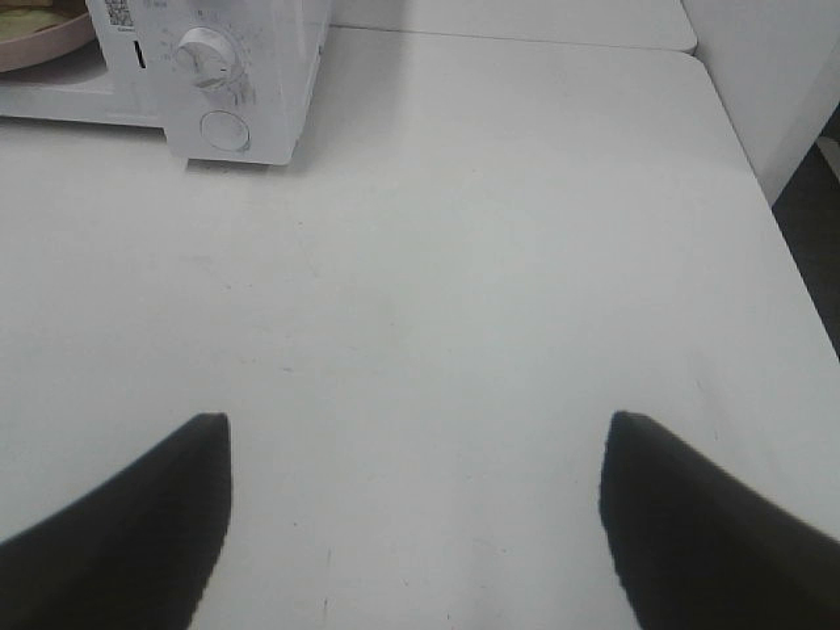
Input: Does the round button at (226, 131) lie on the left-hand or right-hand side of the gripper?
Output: Looks like left.
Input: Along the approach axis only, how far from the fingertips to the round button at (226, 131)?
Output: I'd say 405mm.
